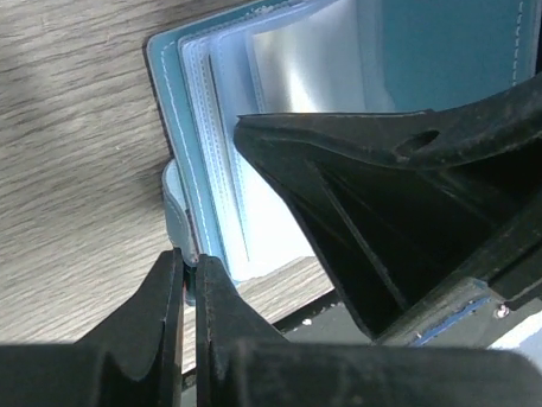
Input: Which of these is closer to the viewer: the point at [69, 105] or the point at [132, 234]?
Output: The point at [69, 105]
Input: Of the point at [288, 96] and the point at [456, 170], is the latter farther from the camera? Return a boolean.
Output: False
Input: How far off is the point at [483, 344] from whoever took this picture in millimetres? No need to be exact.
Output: 366 millimetres
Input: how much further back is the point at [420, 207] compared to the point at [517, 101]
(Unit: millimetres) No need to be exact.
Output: 35 millimetres
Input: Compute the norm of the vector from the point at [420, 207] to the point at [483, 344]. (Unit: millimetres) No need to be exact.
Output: 277 millimetres
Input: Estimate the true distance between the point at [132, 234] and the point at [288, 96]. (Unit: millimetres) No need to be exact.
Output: 76 millimetres
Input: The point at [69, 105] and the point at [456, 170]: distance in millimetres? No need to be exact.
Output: 110 millimetres
